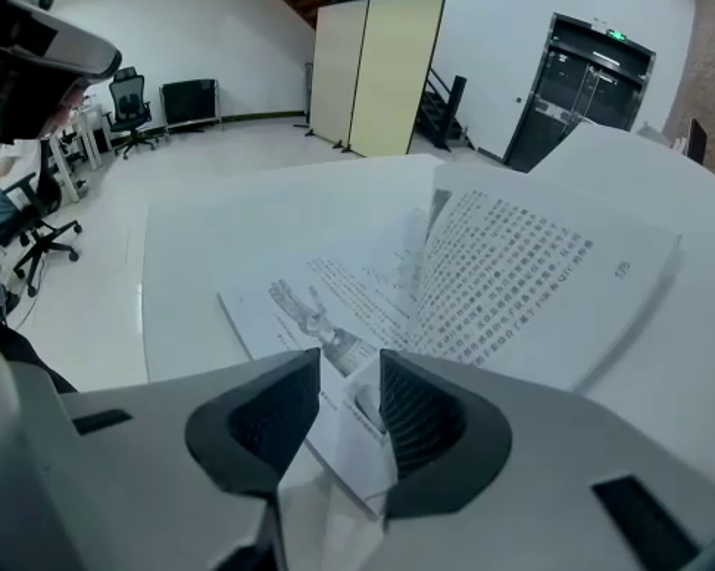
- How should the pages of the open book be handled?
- Gently, to avoid tearing them.
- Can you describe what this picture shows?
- A gripper with two dark fingertips points at an open book on a white table, in a bright room with office chairs, a folding screen and a dark double door in the background.
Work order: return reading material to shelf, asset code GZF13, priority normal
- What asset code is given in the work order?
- The asset code in the work order is GZF13.
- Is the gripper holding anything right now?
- The gripper's jaws are open and do not appear to be holding anything.
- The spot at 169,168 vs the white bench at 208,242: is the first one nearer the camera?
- nope
